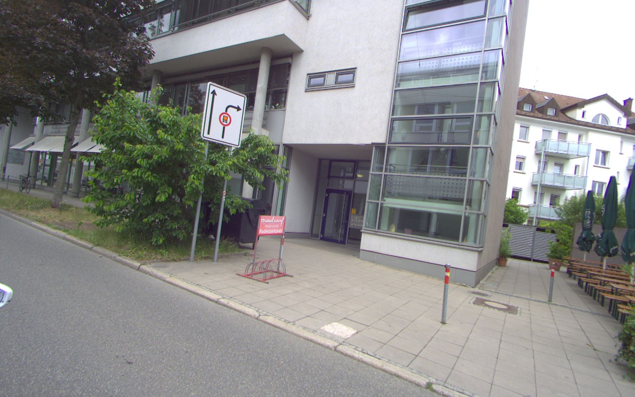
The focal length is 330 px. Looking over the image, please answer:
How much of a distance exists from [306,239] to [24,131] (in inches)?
1320

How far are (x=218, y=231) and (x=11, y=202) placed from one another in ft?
28.8

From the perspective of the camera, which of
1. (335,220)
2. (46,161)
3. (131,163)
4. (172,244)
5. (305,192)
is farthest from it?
(46,161)

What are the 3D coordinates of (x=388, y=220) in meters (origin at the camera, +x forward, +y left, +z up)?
(11.22, -2.38, -0.44)

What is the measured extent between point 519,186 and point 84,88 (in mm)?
35955

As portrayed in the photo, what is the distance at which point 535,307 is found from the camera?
726 cm

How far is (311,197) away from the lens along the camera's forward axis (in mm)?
14651

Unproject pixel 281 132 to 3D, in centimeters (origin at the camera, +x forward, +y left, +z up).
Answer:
(1269, 145, 280)

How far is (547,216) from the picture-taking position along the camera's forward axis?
31.7 metres

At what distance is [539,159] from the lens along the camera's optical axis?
3338 cm

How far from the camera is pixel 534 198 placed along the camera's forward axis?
1316 inches

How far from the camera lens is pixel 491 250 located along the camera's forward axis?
1186 cm

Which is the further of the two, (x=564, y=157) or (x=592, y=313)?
(x=564, y=157)

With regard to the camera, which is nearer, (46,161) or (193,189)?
(193,189)

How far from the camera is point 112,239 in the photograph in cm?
754

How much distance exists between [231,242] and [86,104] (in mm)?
10680

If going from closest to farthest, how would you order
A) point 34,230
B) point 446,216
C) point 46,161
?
point 34,230 → point 446,216 → point 46,161

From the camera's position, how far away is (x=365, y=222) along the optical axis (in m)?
11.6

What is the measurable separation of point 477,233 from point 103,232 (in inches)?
388

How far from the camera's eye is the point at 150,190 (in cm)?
694

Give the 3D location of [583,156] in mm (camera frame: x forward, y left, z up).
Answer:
(31931, -25867, 4774)

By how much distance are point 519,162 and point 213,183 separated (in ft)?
120
